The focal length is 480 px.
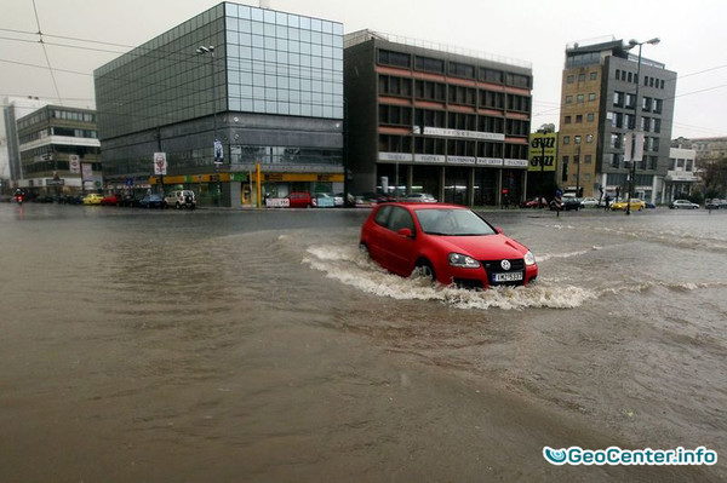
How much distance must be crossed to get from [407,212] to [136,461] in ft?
21.3

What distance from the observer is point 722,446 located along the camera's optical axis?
3342 mm

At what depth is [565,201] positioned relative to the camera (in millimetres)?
46812

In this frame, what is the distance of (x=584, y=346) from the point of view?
537cm

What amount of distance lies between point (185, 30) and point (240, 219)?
36.5 meters

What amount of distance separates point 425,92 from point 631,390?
56.3 m

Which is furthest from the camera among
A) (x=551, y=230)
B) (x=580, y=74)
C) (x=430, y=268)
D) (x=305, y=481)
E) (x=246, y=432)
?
(x=580, y=74)

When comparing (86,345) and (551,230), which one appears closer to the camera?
(86,345)

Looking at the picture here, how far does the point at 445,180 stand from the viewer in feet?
200

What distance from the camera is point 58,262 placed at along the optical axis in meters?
10.6

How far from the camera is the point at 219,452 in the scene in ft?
10.2

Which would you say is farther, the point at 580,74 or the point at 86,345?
the point at 580,74

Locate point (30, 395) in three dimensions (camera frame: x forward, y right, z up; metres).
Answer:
(3.85, -2.64, -1.22)

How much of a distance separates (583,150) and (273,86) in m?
49.8

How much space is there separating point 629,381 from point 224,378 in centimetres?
365

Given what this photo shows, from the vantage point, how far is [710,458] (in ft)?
10.5

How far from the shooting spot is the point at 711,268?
1119 centimetres

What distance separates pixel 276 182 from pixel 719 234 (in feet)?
127

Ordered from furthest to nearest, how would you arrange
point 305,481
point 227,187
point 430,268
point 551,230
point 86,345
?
point 227,187, point 551,230, point 430,268, point 86,345, point 305,481

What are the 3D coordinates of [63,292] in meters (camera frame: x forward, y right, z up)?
(7.60, -4.70, -0.80)

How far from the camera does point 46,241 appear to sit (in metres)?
14.7

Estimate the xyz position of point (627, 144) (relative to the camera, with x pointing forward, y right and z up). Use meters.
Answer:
(33.03, 17.97, 6.61)

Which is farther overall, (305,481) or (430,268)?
(430,268)
